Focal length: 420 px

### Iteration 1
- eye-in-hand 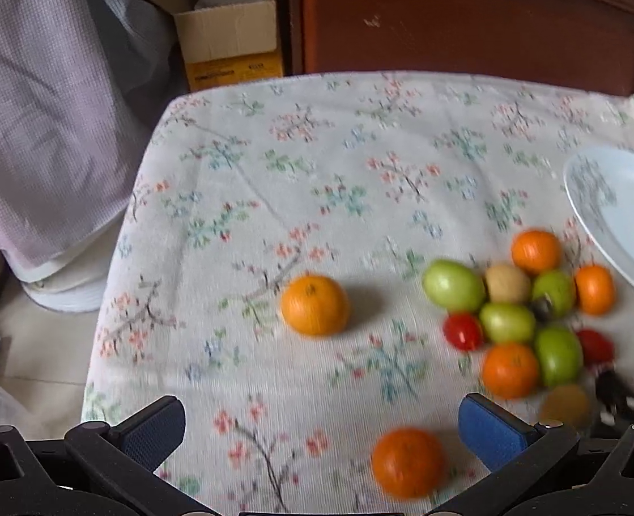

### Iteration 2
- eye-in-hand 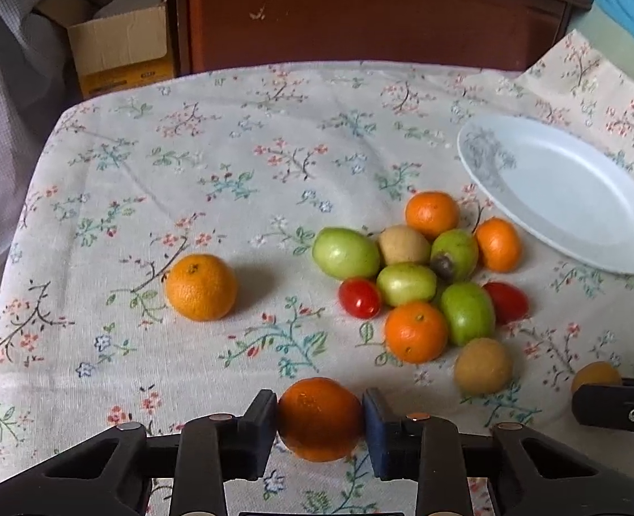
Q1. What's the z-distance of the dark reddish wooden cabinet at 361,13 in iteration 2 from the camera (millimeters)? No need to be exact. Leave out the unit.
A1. 374


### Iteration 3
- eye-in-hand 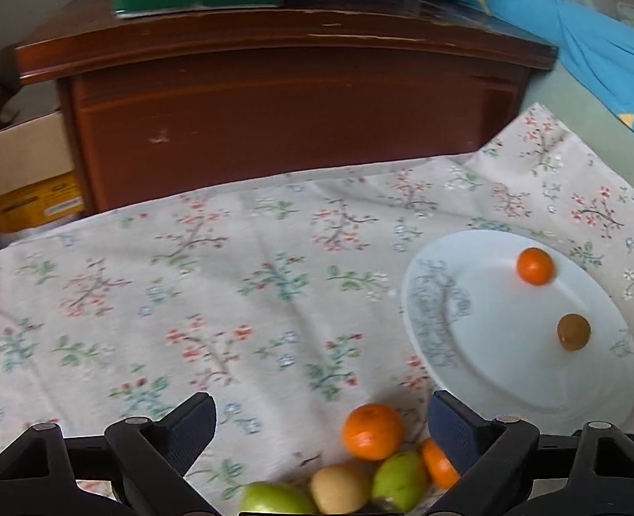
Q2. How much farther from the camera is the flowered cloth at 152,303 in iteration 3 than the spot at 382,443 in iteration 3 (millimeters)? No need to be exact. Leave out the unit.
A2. 79


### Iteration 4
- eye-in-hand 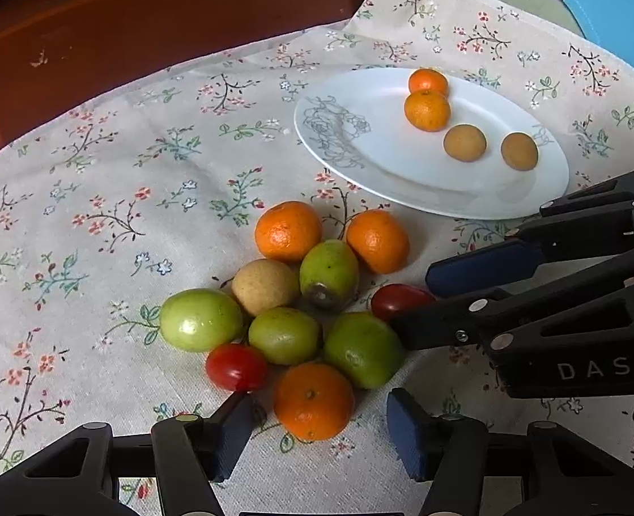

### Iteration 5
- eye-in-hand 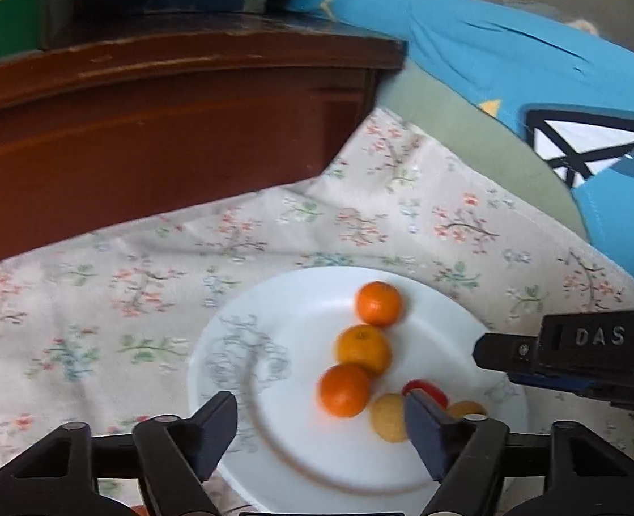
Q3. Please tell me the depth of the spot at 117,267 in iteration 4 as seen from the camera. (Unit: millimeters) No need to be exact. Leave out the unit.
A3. 211

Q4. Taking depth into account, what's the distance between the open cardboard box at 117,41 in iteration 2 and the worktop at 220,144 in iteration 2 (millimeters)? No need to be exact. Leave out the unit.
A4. 270

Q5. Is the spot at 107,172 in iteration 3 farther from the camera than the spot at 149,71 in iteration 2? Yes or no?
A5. No.

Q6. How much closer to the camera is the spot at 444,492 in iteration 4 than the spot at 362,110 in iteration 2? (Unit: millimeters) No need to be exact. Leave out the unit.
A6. 303

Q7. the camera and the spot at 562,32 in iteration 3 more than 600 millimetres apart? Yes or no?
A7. No.

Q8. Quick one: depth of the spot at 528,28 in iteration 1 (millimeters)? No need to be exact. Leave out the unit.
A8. 347

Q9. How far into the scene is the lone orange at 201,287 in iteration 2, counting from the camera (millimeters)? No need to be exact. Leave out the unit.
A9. 189

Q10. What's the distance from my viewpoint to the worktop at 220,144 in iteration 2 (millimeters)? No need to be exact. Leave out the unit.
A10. 315

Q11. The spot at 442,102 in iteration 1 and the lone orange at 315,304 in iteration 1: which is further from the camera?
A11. spot at 442,102 in iteration 1

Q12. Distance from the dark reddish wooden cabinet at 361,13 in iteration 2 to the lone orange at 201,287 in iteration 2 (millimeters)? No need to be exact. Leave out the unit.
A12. 333

